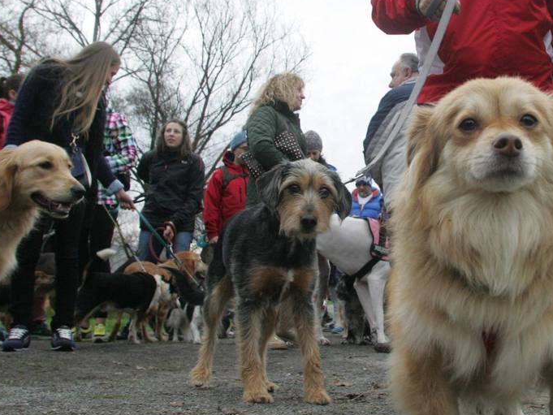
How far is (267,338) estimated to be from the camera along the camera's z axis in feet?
15.2

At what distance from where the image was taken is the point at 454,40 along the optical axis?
3.44 meters

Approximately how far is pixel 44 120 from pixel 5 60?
1993cm

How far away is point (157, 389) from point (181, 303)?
5623mm

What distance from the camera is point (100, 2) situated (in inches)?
962

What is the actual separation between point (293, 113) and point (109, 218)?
9.32 feet

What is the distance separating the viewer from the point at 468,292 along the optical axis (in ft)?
7.79

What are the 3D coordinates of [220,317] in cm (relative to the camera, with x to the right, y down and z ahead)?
(-39, 78, 537)

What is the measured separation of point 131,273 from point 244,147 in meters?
2.39

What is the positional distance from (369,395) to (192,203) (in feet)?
19.0

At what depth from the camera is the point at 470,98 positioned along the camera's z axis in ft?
8.39

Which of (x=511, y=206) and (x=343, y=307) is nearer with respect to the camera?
(x=511, y=206)

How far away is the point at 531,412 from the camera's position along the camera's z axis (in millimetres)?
3372

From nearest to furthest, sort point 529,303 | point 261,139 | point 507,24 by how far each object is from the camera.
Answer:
point 529,303, point 507,24, point 261,139

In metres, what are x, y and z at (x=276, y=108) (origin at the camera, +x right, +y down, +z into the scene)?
(0.01, -0.90, 6.52)

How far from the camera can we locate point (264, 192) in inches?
184

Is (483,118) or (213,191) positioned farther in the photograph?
(213,191)

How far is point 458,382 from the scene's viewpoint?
2.41m

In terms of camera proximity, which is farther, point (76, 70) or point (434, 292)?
point (76, 70)

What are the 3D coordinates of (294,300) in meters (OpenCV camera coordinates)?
(0.12, 0.59, 4.68)

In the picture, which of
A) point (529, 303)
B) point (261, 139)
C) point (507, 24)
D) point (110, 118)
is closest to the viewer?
point (529, 303)

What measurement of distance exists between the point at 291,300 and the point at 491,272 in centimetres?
245

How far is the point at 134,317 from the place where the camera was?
9.79 meters
